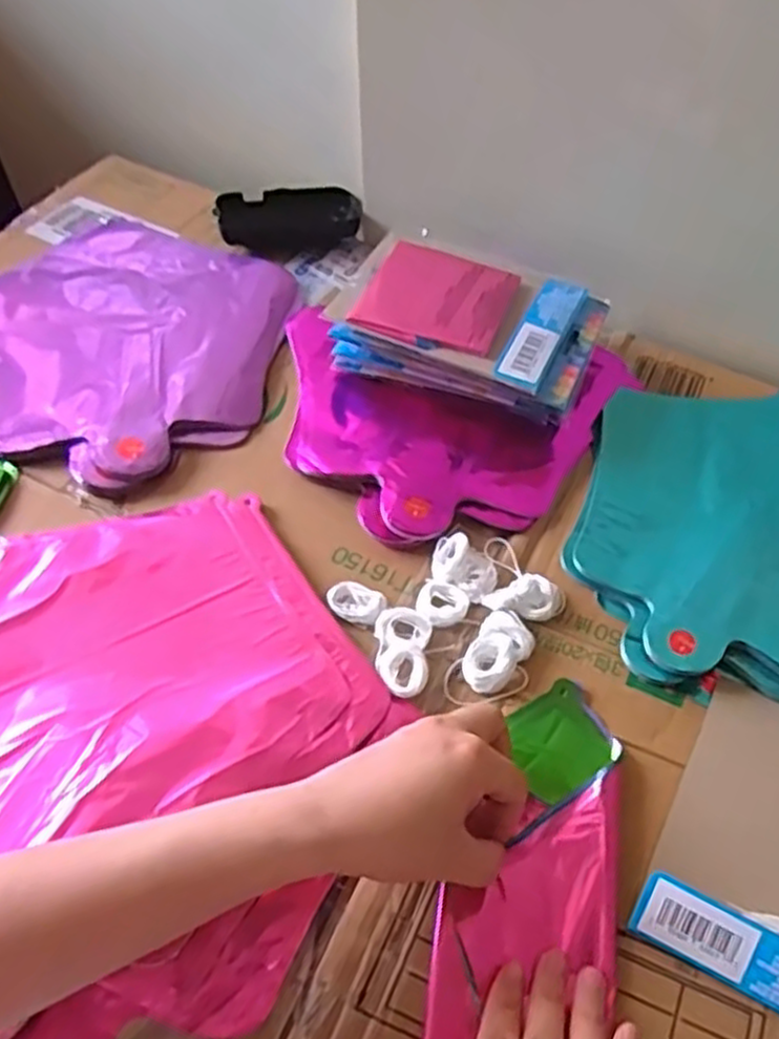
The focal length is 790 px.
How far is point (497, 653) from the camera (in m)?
0.433
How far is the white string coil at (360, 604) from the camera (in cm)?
45.0
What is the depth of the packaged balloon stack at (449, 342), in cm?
54.5
